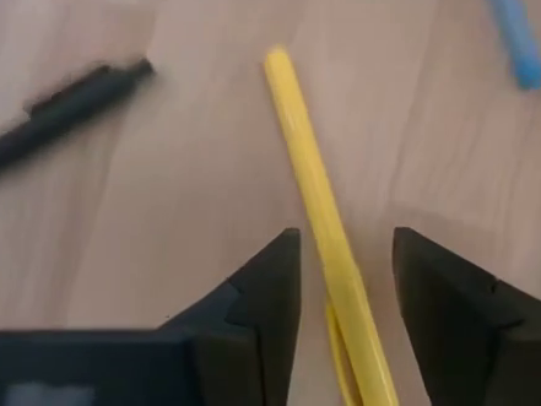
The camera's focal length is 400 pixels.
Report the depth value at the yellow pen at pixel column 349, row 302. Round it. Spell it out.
thirteen centimetres
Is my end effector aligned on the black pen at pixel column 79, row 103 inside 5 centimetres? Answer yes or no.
no
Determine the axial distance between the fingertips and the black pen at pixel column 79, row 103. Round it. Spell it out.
three centimetres
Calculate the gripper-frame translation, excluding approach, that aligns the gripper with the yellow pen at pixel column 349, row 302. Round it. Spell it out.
zero centimetres right, two centimetres down
